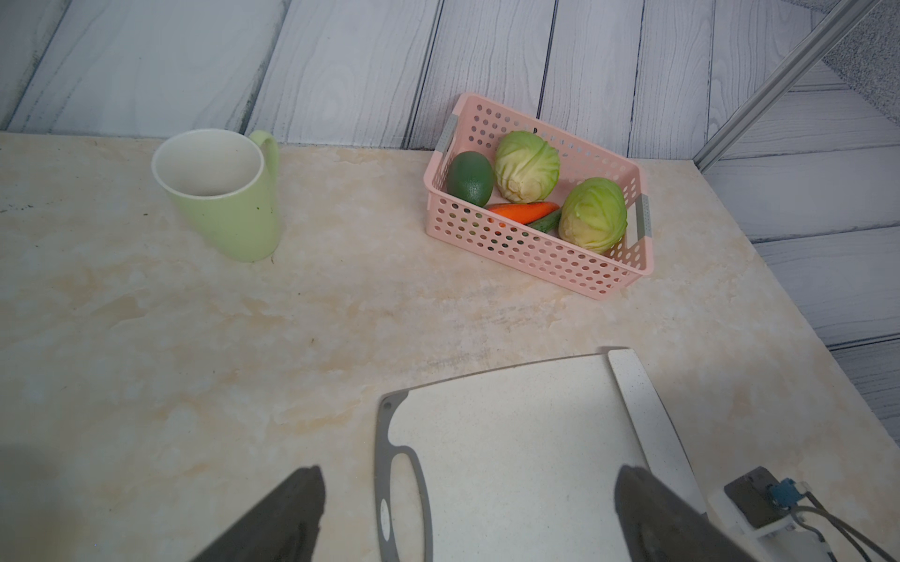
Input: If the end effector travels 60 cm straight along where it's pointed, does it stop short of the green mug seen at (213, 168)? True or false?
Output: false
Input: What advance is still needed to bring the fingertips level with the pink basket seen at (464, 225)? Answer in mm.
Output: 311 mm
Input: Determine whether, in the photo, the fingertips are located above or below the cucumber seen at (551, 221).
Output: below
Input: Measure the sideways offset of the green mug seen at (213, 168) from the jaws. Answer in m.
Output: left: 0.233 m
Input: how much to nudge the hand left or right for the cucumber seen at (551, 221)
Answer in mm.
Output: right: 135 mm
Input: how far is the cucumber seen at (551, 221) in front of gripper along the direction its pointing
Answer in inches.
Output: 15.3 in
